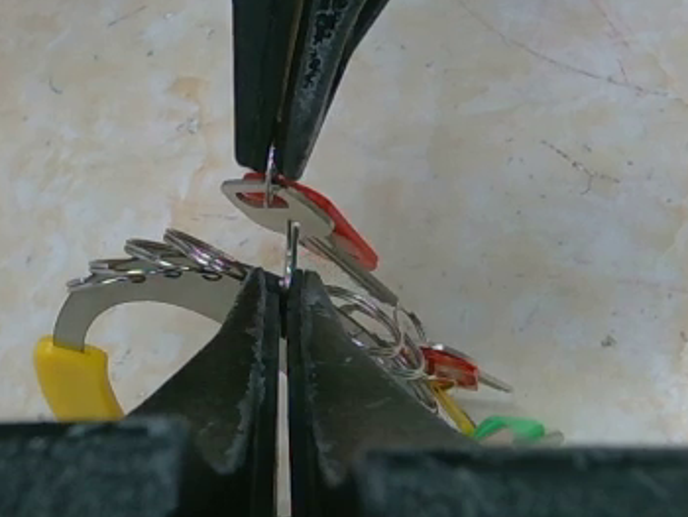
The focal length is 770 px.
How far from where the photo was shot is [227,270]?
14.8cm

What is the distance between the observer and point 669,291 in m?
0.252

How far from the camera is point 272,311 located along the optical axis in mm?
125

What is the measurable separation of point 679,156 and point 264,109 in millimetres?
188

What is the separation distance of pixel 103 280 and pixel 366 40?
22.2 cm

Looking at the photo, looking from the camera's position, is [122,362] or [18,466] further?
[122,362]

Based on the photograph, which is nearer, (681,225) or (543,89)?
(681,225)

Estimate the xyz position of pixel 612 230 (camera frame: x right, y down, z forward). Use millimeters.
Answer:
(90, -10, 266)

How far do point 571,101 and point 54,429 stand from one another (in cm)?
28.6

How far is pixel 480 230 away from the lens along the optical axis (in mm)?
281

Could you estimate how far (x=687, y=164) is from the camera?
0.269 m

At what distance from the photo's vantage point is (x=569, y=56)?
0.304 meters

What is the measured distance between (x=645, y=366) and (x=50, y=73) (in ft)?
1.072

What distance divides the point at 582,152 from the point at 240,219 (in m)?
0.135

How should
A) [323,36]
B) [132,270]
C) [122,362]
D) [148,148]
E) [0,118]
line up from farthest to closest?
[0,118] > [148,148] > [122,362] > [132,270] > [323,36]

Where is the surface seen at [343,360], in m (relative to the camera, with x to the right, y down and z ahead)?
(0.000, 0.013, 0.103)

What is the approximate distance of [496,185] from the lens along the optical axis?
0.287 m

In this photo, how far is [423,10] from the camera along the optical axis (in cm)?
34.0

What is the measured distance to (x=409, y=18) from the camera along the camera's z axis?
0.340 meters

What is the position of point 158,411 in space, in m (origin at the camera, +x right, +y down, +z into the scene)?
(-0.020, 0.017, 0.083)

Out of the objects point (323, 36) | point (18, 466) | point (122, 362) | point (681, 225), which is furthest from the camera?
point (122, 362)

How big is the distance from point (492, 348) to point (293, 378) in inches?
6.73

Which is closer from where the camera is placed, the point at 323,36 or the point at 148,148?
the point at 323,36
